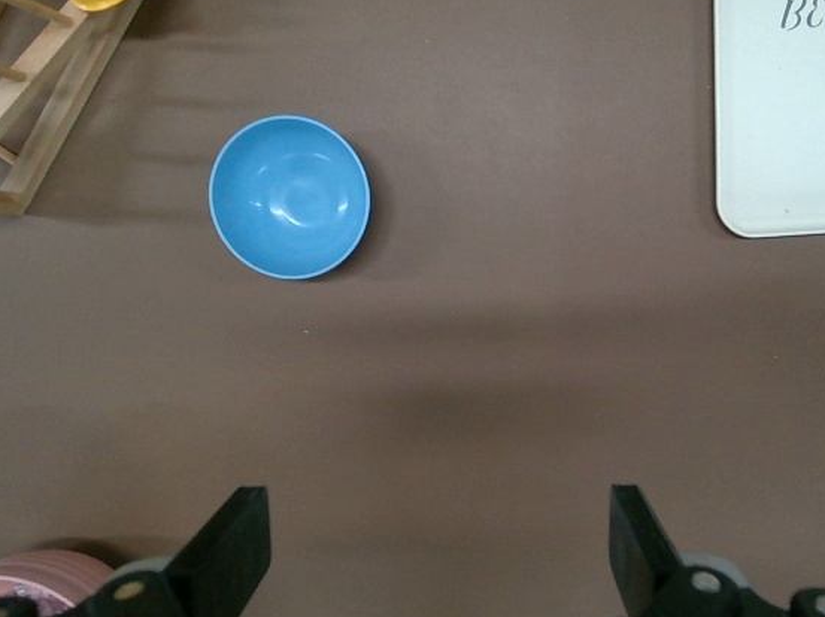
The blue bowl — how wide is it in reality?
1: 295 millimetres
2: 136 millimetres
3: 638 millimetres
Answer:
2: 136 millimetres
